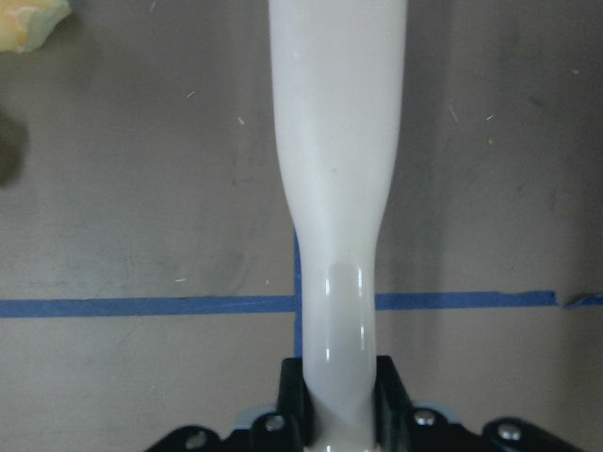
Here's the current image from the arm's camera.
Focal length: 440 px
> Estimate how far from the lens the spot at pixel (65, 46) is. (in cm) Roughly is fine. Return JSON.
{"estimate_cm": 21}
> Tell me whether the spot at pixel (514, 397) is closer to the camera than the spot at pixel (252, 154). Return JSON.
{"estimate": false}
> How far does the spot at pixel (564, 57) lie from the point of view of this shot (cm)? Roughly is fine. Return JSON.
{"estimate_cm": 24}
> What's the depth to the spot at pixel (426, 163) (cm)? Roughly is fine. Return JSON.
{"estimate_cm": 24}
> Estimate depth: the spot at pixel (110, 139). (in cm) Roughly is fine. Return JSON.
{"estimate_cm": 22}
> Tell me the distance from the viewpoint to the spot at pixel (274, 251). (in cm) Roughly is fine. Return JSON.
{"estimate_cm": 24}
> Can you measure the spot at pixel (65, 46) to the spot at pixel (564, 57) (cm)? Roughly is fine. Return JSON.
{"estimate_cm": 26}
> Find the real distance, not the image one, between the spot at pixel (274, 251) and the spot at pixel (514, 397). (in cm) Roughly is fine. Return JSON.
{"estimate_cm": 18}
